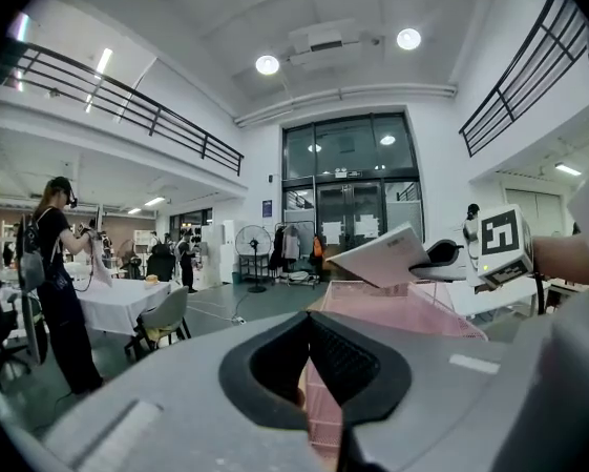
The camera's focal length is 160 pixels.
Quick one: how much further out is point 321,137 than the notebook at 386,259? Reply in plain English.
3.60 m.
From the camera, how far is the organizer at 392,308? Reply in plain English.
Looks like 0.36 m.
Would you say point 268,91 sits under 5 m away from the camera? Answer yes or no.
yes
Estimate the distance from the camera to point 234,165. Reply in plain English.
It's roughly 4.06 m from the lens.
Measure the straight-line distance from the notebook at 386,259 to the organizer at 392,308. Reply in plain English.
Best guess: 0.23 m.
How much distance separates the camera from point 421,172? Reply in plain English.
Somewhere near 2.75 m.
